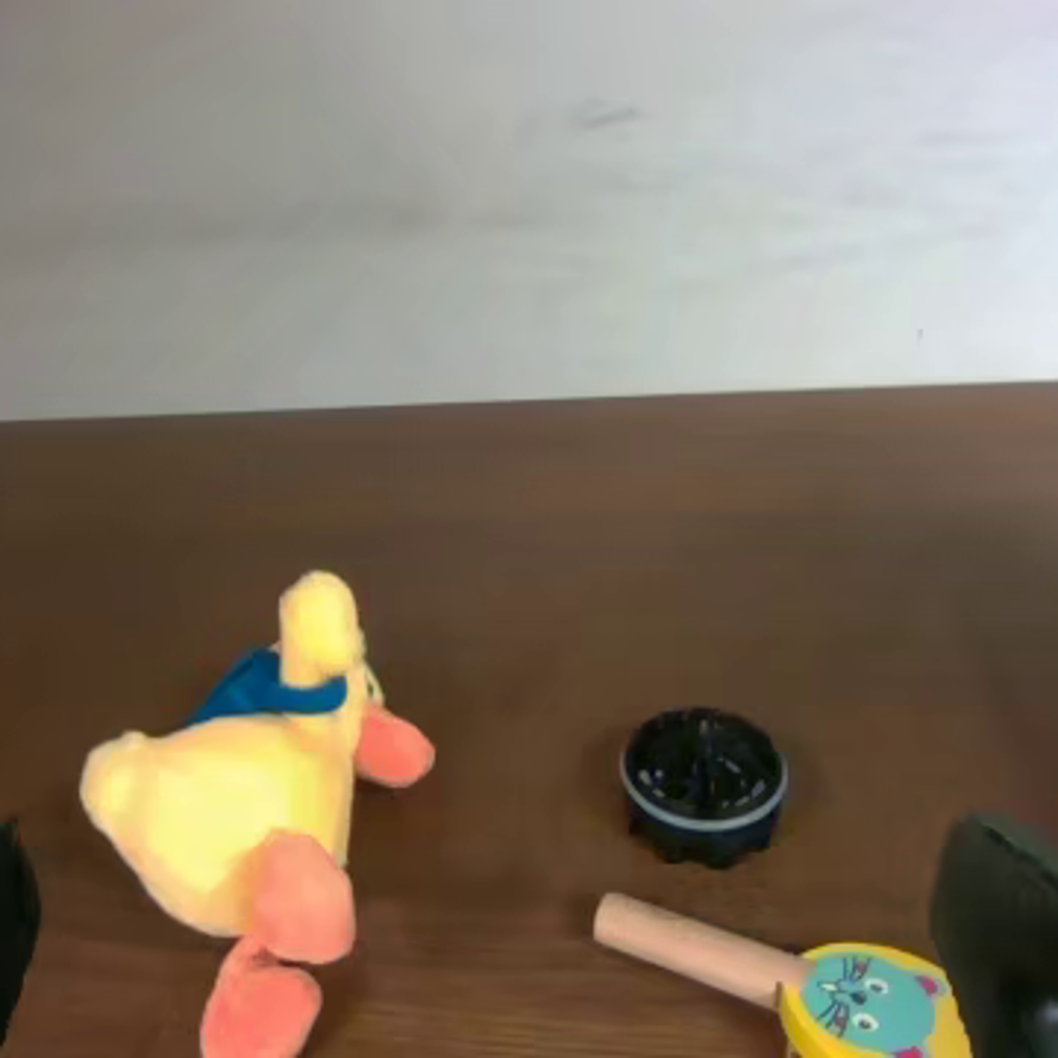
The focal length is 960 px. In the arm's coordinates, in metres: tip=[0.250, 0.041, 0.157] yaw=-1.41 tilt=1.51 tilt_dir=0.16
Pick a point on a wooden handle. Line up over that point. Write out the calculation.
Wooden handle: at (733, 965)
Spot straight below the gripper: below the image
Gap right in the image ≈ 0.051 m
Gap up in the image ≈ 0.097 m
Image right, in the arm's axes = (cos(yaw), sin(yaw)) = (cos(-1.41), sin(-1.41)) = (0.160, -0.987)
Image up, in the arm's axes = (-sin(yaw), cos(yaw)) = (0.987, 0.160)
Move = gap right × image right + gap up × image up = 0.051 × (0.160, -0.987) + 0.097 × (0.987, 0.160) = (0.104, -0.035) m
Target = tip + move = (0.250, 0.041) + (0.104, -0.035) = (0.354, 0.006) m
Length of the move = √(0.104² + (-0.035)²) = 0.110 m
Lined up already (within 0.02 m)? 0.110 ≥ 0.02, so no
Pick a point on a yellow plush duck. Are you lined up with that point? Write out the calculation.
Yellow plush duck: at (216, 803)
Spot straight below the gripper: below the image
Gap right in the image ≈ -0.087 m
Gap up in the image ≈ 0.128 m
Image right, in the arm's axes = (cos(yaw), sin(yaw)) = (cos(-1.41), sin(-1.41)) = (0.160, -0.987)
Image up, in the arm's axes = (-sin(yaw), cos(yaw)) = (0.987, 0.160)
Move = gap right × image right + gap up × image up = -0.087 × (0.160, -0.987) + 0.128 × (0.987, 0.160) = (0.112, 0.106) m
Target = tip + move = (0.250, 0.041) + (0.112, 0.106) = (0.362, 0.147) m
Length of the move = √(0.112² + 0.106²) = 0.154 m
Lined up (within 0.02 m)? 0.154 ≥ 0.02, so no
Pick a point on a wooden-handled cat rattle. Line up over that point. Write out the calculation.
Wooden-handled cat rattle: at (856, 997)
Spot straight below the gripper: below the image
Gap right in the image ≈ 0.079 m
Gap up in the image ≈ 0.082 m
Image right, in the arm's axes = (cos(yaw), sin(yaw)) = (cos(-1.41), sin(-1.41)) = (0.160, -0.987)
Image up, in the arm's axes = (-sin(yaw), cos(yaw)) = (0.987, 0.160)
Move = gap right × image right + gap up × image up = 0.079 × (0.160, -0.987) + 0.082 × (0.987, 0.160) = (0.094, -0.065) m
Target = tip + move = (0.250, 0.041) + (0.094, -0.065) = (0.344, -0.024) m
Length of the move = √(0.094² + (-0.065)²) = 0.114 m
Lined up already (within 0.02 m)? 0.114 ≥ 0.02, so no
